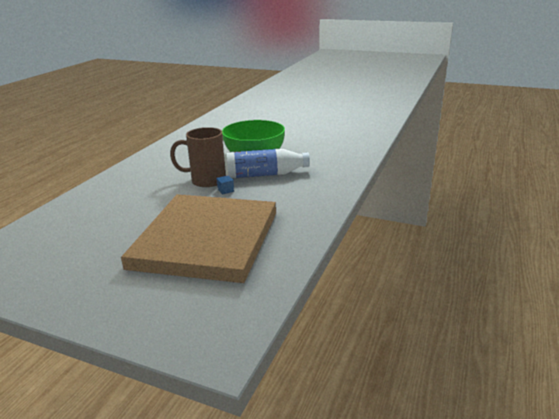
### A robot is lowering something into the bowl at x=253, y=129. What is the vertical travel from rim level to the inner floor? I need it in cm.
6.0 cm.

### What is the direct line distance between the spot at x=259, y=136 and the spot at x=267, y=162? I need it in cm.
18.6 cm.

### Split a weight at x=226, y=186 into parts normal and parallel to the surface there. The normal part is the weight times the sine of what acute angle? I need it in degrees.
1 degree.

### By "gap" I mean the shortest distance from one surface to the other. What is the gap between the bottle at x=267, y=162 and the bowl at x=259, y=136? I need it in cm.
1.4 cm.

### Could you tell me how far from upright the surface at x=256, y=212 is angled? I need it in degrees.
90 degrees.

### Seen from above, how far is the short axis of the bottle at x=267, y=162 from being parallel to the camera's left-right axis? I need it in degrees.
84 degrees.

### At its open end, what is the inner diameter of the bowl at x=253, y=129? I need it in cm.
13.5 cm.

